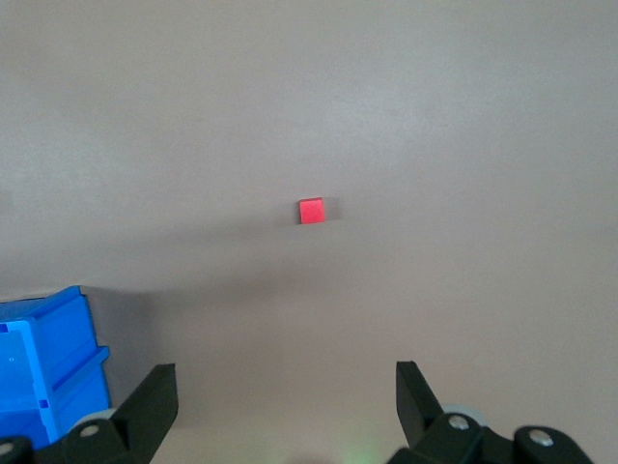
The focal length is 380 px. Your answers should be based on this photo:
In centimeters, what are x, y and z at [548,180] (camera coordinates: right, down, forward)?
(37.5, -8.4, 58.4)

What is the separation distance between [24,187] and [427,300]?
2.267ft

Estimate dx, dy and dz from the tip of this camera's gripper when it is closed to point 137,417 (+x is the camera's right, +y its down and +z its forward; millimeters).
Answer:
(-44, -2, -48)

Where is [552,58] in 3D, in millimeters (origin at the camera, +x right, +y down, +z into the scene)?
(359, -260, 550)

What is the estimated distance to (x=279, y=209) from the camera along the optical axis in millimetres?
604

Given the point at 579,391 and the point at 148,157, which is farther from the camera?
the point at 579,391

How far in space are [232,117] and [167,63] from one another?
12.6cm

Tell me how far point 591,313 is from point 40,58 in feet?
3.205

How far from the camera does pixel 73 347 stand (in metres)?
0.588

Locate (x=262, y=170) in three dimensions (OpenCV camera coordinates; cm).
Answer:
(-7.8, -10.0, 59.3)

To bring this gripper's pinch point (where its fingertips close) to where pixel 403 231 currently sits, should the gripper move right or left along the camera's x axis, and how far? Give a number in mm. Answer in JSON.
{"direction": "right", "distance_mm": 159}

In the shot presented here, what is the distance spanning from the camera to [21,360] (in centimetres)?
65.6

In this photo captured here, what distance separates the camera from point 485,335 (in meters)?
0.636

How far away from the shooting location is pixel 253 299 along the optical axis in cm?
63.4

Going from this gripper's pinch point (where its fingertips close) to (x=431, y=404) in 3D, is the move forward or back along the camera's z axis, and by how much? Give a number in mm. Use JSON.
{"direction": "back", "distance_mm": 49}

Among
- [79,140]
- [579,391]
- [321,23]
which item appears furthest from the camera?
[579,391]

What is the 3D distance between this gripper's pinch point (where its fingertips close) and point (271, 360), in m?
0.520

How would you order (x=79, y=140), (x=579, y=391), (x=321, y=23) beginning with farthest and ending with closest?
(x=579, y=391), (x=79, y=140), (x=321, y=23)

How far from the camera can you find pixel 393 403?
66.5cm

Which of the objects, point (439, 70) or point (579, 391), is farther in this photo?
point (579, 391)

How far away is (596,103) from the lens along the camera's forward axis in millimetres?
561

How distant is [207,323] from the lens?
0.645m

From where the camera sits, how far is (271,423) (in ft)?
2.227

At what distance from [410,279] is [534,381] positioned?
29.2 centimetres

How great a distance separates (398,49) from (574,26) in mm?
256

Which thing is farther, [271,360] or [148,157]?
[271,360]

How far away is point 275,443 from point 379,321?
0.996ft
